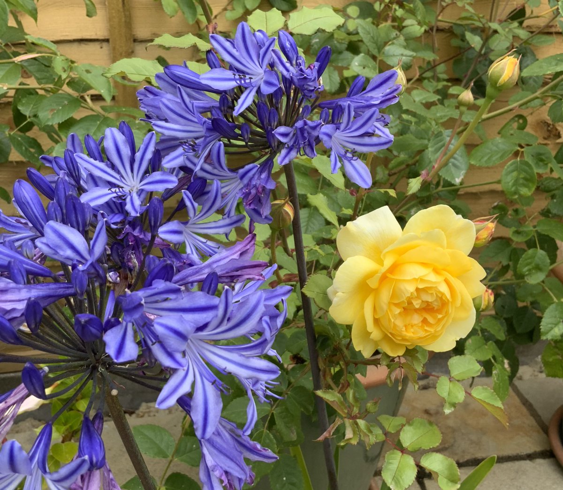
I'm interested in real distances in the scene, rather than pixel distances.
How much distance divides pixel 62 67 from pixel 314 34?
1.61ft

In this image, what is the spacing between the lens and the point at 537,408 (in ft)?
4.66

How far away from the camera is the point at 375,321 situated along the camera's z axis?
455 millimetres

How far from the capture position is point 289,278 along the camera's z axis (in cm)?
56

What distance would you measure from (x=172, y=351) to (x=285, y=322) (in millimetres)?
426

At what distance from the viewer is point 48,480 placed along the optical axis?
0.30 meters

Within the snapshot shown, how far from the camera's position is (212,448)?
0.37 metres

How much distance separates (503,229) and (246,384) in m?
1.24

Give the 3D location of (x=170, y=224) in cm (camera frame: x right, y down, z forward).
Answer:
(-8, -1, 37)

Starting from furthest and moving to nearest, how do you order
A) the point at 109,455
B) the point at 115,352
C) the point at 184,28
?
the point at 109,455, the point at 184,28, the point at 115,352

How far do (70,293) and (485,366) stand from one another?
899mm

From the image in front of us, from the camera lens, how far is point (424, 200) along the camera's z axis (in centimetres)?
100

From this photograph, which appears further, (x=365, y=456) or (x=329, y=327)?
(x=365, y=456)

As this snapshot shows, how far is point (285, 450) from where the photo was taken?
29.3 inches

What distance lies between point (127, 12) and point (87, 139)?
2.73 ft

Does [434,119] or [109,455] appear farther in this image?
[109,455]

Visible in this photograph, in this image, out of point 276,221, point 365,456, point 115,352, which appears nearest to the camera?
point 115,352

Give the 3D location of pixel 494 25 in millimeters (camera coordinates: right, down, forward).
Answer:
(426, -440, 995)

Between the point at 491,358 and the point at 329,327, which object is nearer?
the point at 329,327

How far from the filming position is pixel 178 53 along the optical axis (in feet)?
3.69

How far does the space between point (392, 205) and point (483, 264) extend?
1.02 ft

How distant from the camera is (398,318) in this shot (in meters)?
0.44

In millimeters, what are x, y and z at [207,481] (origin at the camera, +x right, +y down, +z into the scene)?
(-56, 177, 371)
